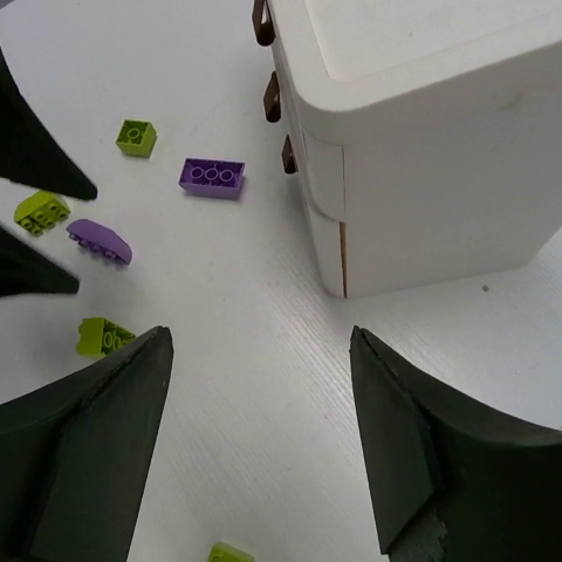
Question: Would lifting the green brick located at (137,135) straight up in the picture leave it on the left side of the image?
(A) no
(B) yes
Answer: (B) yes

Question: With the camera turning leftward, would whatever is at the centre of the current view leave the shot earlier or later than the green brick located at (137,135)?
(A) later
(B) earlier
Answer: (B) earlier

